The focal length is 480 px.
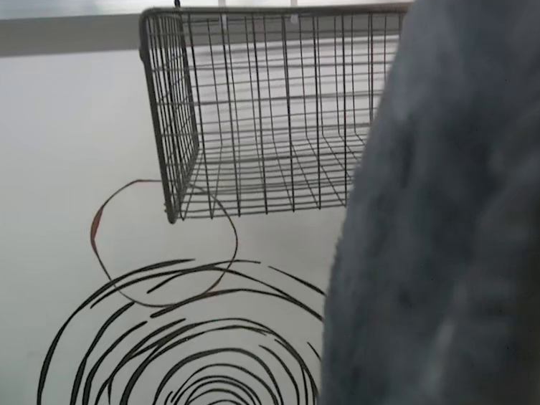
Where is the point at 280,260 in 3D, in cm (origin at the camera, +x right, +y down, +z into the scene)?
(1.4, 5.2, 45.6)

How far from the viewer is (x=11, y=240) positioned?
43.3 cm

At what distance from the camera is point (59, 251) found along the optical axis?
439mm

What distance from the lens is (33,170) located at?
416mm

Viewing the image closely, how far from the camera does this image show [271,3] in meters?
0.34

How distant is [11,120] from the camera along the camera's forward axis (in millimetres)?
402

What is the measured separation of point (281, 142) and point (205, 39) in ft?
0.31

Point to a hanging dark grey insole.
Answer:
[460, 221]

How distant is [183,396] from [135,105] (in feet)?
0.86

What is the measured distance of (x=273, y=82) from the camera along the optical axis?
379 millimetres

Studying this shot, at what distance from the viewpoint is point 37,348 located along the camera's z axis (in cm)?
46.3

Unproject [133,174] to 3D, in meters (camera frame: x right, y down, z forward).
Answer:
(-0.109, -0.021, 0.423)

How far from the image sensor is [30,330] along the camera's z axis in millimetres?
459

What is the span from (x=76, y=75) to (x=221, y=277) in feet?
0.65
